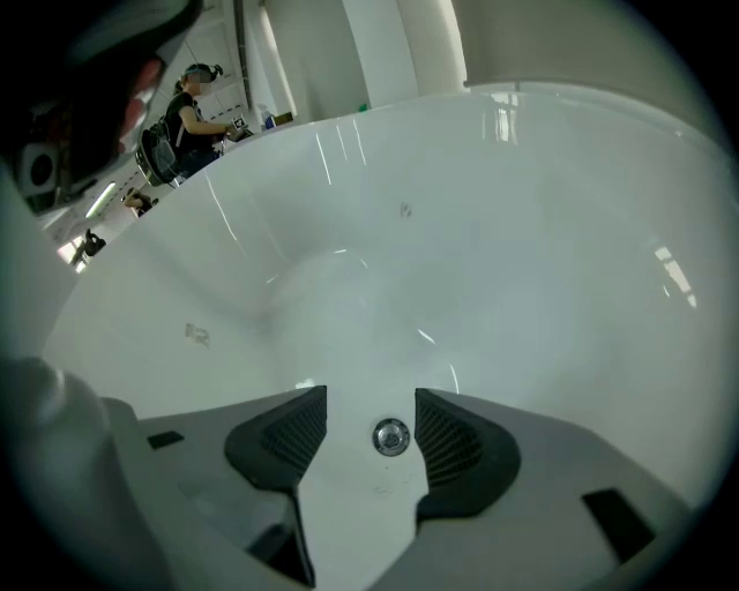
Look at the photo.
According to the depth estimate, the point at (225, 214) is 18.9 inches from the camera.
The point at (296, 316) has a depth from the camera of 19.9 inches.
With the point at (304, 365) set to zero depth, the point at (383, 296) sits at 2.7 inches.
